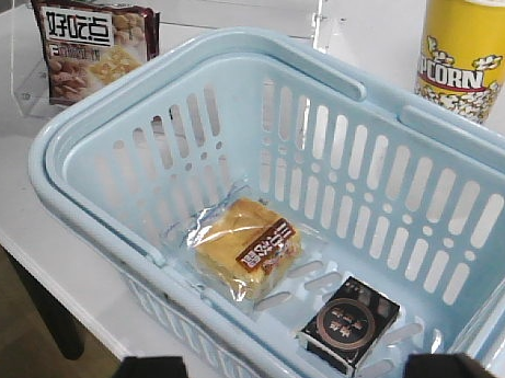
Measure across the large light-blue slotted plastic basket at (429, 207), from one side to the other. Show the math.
Physical span: about 26.1 cm
Edge pixels: (188, 346), (398, 89)
Span in the image = sqrt((398 - 188)^2 + (346 - 89)^2) = 332 px
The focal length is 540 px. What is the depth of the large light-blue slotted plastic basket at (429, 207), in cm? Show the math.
Depth = focal length * physical span / span in the image = 540 * 26.1 / 332 = 42.5 cm
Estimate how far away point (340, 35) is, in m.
0.78
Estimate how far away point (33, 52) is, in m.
0.74
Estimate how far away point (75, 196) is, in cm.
32.8
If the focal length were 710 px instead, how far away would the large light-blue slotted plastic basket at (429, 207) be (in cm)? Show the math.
Depth = focal length * physical span / span in the image = 710 * 26.1 / 332 = 55.8 cm
